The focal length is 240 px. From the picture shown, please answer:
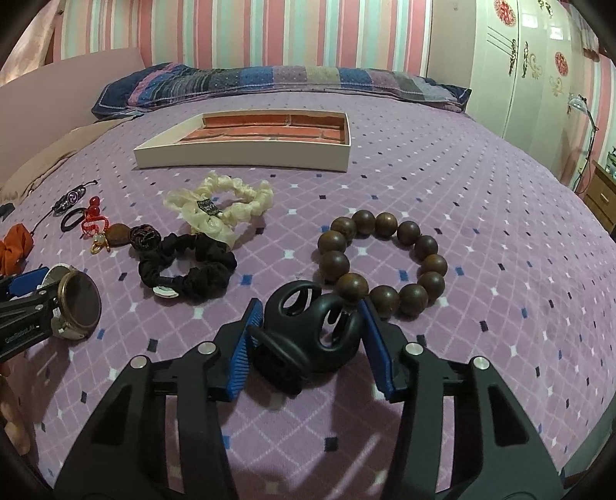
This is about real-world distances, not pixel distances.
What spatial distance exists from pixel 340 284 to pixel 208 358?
84 mm

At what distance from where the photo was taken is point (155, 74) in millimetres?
974

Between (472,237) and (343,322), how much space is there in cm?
17.7

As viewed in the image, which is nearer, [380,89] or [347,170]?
[347,170]

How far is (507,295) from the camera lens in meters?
0.138

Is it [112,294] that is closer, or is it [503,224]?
[112,294]

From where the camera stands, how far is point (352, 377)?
4.27 inches

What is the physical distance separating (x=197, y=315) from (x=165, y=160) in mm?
271

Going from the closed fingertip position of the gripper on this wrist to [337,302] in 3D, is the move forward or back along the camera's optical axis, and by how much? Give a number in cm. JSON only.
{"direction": "back", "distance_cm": 2.5}

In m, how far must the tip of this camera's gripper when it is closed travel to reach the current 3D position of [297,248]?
0.057

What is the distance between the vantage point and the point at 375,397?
0.101 meters

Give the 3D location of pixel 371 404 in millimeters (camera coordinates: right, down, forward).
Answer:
(33, 82, 98)

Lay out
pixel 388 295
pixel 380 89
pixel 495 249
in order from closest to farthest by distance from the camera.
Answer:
pixel 388 295 → pixel 495 249 → pixel 380 89

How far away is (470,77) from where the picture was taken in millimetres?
891

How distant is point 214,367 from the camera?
0.227ft

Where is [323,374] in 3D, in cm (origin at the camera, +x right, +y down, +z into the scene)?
(0.8, 6.7, 10.9)

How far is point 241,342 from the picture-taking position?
0.085m

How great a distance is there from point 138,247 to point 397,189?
0.868 ft

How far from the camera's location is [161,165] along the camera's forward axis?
296mm

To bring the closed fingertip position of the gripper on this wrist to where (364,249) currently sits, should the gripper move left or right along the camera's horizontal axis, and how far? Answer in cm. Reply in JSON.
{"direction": "right", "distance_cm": 4.2}

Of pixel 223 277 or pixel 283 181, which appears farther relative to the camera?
pixel 283 181

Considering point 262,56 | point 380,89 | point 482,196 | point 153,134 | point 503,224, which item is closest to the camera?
point 503,224

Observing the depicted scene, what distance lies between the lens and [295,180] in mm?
257

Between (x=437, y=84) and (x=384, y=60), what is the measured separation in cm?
44.7

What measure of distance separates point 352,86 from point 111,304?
4.068ft

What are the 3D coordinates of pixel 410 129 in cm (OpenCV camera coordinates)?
(26.0, -29.3, 51.1)

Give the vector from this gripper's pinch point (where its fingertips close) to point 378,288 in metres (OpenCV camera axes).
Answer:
(0.040, -0.011, 0.002)
